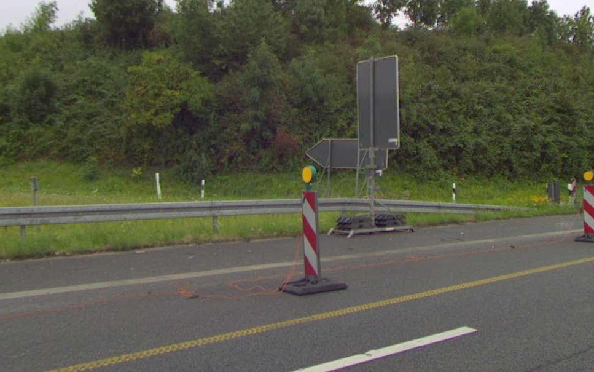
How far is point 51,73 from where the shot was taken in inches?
1406

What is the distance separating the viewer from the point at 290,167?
3342cm

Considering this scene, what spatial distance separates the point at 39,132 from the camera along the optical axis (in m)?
34.6

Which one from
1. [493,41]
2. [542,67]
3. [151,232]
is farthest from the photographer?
[493,41]

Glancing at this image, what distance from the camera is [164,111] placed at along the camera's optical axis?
32.3 metres

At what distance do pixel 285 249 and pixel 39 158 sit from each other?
2744 centimetres

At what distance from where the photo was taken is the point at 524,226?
53.1ft

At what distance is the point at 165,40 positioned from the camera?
1666 inches

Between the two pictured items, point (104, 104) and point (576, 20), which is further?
point (576, 20)

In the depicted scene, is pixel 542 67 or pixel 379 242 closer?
pixel 379 242

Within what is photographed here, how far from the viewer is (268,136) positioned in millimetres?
33278

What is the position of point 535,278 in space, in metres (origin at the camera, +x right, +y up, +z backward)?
(3.29, -1.22, -8.72)

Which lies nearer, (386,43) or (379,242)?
(379,242)

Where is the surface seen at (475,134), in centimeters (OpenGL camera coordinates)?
(1040, 293, -3657)

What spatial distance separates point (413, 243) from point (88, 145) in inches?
1043

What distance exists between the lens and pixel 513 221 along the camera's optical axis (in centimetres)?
1784

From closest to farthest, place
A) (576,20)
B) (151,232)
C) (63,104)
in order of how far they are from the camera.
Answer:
1. (151,232)
2. (63,104)
3. (576,20)

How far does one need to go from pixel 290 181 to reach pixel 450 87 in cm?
1295

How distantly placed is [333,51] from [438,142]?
10.2 meters

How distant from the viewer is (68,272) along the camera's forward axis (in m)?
8.16

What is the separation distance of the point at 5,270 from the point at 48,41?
39993 millimetres

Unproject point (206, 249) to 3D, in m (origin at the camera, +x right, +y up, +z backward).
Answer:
(-1.62, -1.08, -10.70)

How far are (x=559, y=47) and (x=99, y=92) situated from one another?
4413 centimetres
